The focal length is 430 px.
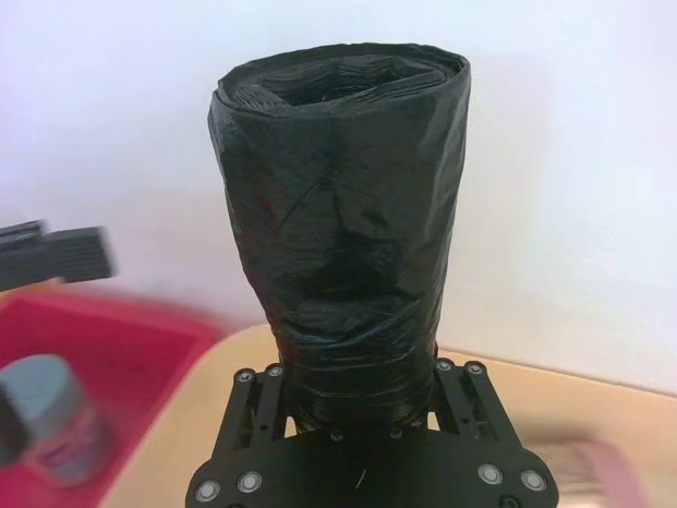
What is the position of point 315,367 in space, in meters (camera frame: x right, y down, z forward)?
(-0.006, 0.028, 0.106)

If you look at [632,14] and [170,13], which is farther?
[170,13]

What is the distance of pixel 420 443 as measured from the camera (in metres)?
0.10

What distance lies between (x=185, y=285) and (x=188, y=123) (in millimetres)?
133

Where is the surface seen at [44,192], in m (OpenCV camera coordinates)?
(-0.203, -0.042, 0.293)

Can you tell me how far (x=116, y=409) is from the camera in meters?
0.32

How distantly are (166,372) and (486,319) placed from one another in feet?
0.79

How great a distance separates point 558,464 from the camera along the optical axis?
0.24 meters

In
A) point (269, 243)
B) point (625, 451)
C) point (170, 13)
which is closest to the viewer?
point (269, 243)

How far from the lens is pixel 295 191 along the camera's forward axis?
0.250ft

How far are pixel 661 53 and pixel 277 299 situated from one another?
0.15m

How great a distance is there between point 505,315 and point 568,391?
0.06 m

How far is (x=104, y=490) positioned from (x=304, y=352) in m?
0.18

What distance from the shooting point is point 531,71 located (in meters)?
0.15

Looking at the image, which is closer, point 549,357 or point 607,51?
point 607,51

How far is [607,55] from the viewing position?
143 mm

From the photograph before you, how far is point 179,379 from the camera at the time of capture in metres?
0.26

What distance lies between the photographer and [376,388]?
10.8 centimetres

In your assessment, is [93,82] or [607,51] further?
[93,82]

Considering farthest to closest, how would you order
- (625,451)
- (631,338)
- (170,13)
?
(625,451), (631,338), (170,13)

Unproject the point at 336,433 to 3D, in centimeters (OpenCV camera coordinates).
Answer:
(-0.1, 4.6, 11.0)

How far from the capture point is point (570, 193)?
0.18m

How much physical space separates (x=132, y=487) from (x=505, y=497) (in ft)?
0.67
